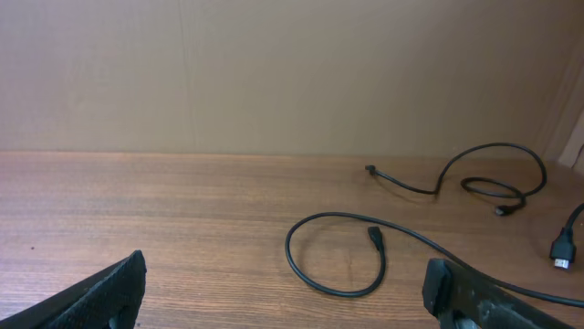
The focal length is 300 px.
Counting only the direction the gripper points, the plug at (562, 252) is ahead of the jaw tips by 20.9cm.
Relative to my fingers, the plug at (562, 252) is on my right.
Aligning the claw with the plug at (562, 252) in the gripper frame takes 32.9cm right and 17.4cm down.
